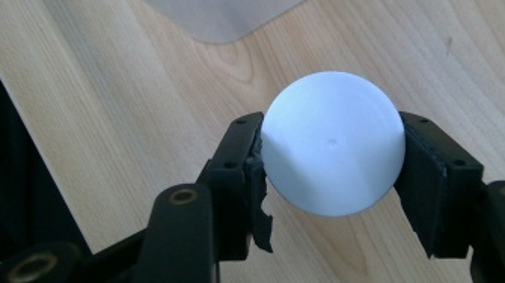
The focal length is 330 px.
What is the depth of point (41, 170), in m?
0.239
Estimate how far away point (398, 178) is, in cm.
9.4
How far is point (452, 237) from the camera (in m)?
0.074
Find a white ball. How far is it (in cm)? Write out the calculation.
Pixel: (333, 149)
Edge pixels: (333, 73), (333, 216)
Size in the image = 216 - 73 = 143 px
Real size ≈ 3.9 cm
Depth = focal length · real size / size in the image = 330 · 3.9 / 143 = 9.0 cm
